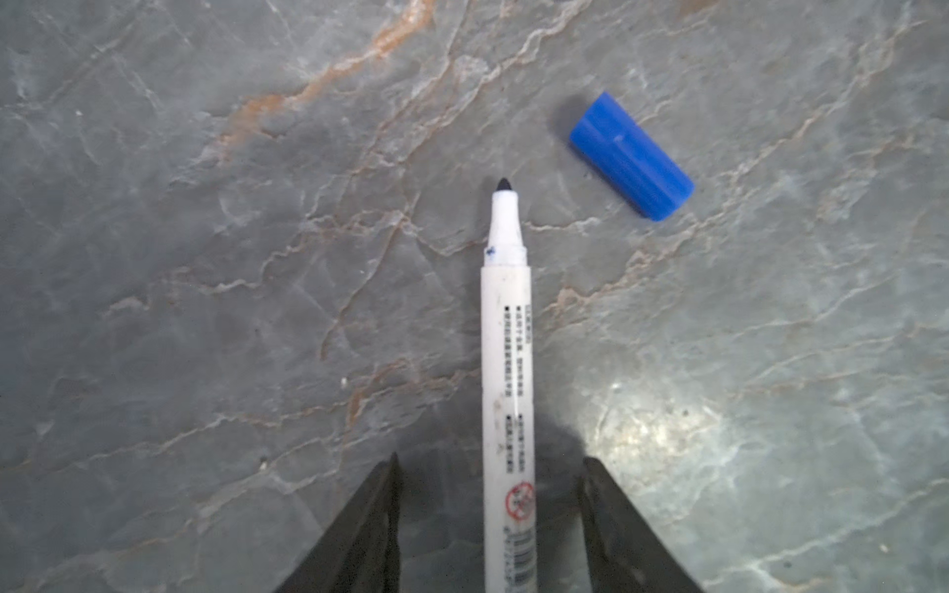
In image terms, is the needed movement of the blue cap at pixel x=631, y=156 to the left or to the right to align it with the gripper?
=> left
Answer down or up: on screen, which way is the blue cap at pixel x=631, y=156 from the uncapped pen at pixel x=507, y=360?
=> up
